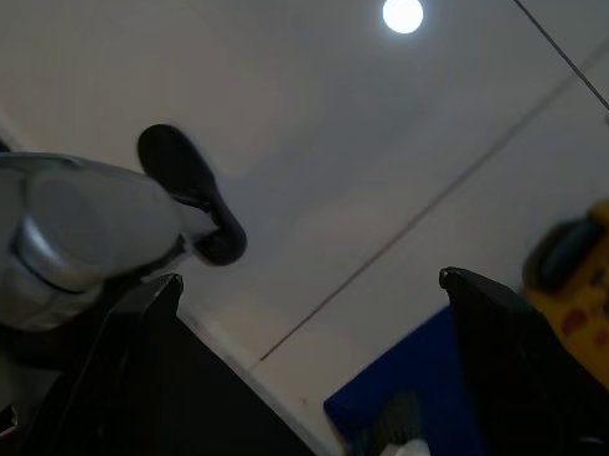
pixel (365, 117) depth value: 58.5 centimeters.
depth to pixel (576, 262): 57.4 centimeters.
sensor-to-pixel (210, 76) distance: 57.2 centimeters.
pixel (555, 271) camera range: 58.2 centimeters.
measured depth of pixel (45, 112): 57.6 centimeters.
